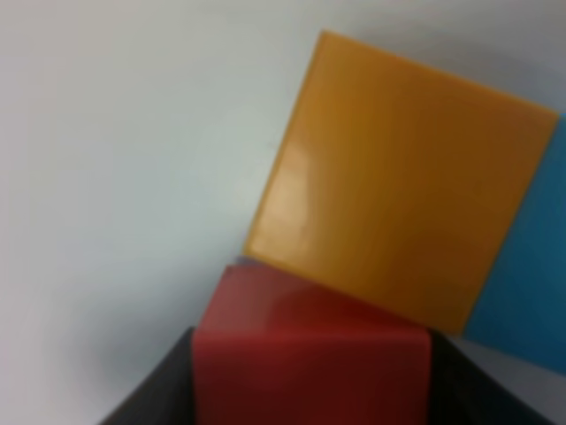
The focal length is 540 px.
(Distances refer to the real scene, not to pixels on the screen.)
dist the spot at (80, 172) to the spot at (89, 383):
0.061 m
the spot at (226, 130) range from camera:
0.144 m
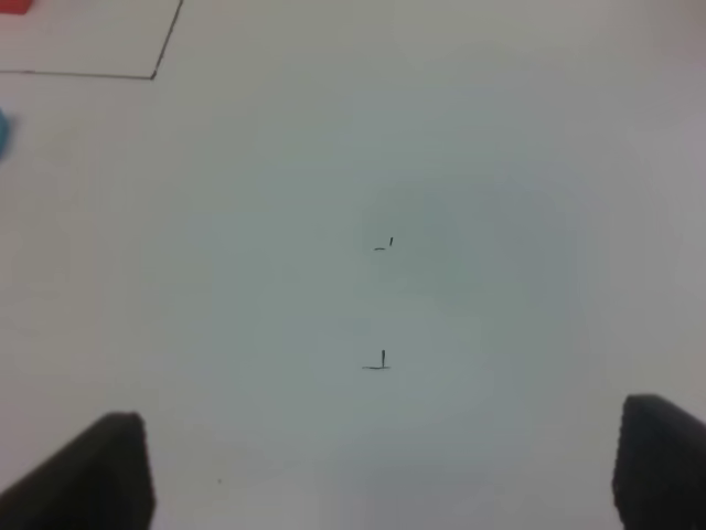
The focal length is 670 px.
dist the spot at (324, 233) to the spot at (323, 395):
0.115 m
the spot at (324, 233) range from camera:
0.444 m
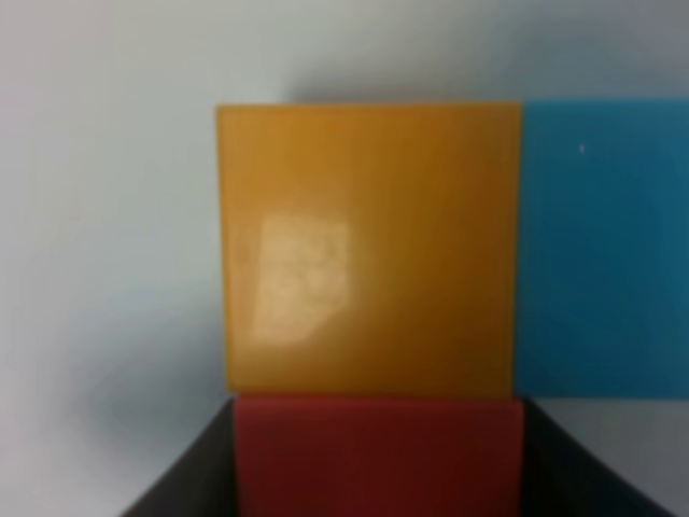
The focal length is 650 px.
dist the spot at (628, 26) to the spot at (434, 380):
0.082 m
the spot at (227, 85) range from camera:
0.141 m
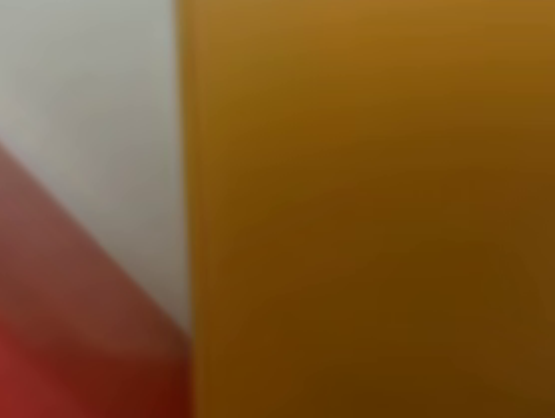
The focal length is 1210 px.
dist the spot at (272, 145) to the spot at (334, 117):
0.004 m
the spot at (534, 405) range from camera:
0.084 m
